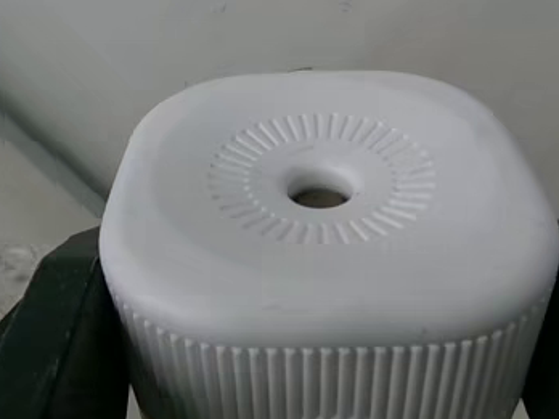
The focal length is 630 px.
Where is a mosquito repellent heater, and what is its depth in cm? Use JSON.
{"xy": [331, 243], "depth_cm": 7.3}
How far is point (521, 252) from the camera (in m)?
0.069
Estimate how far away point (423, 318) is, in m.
0.064
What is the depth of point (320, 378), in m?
0.066
